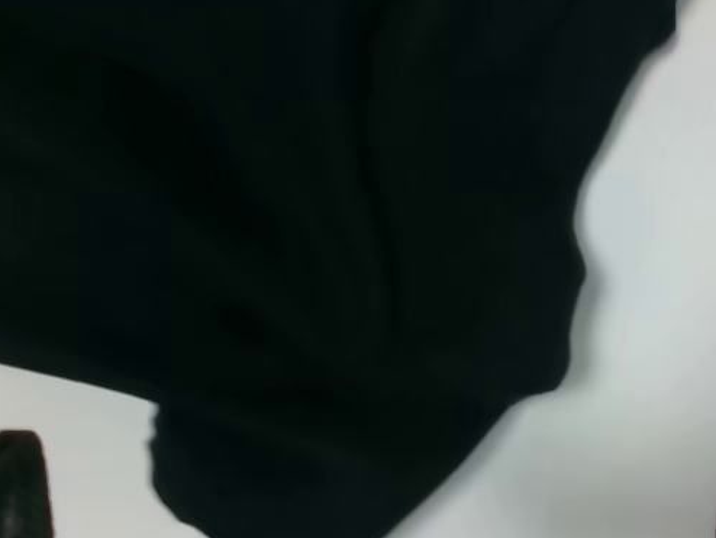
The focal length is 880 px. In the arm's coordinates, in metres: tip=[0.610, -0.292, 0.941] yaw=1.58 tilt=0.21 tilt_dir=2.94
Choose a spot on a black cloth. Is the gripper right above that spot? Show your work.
Black cloth: at (235, 171)
Spot straight below the gripper: (326, 254)
Error right in the image ~ -0.030 m
Error up in the image ~ 0.026 m
Image right, in the arm's axes = (cos(yaw), sin(yaw)) = (cos(1.58), sin(1.58)) = (-0.009, 1.000)
Image up, in the arm's axes = (-sin(yaw), cos(yaw)) = (-1.000, -0.009)
Move = error right * image right + error up * image up = -0.030 * (-0.009, 1.000) + 0.026 * (-1.000, -0.009) = (-0.026, -0.030) m
New position = tip + move = (0.610, -0.292) + (-0.026, -0.030) = (0.584, -0.322) m
Distance to move = sqrt((-0.026)**2 + (-0.030)**2) = 0.040 m
Lined up (within 0.02 m)? 0.040 >= 0.02, so no
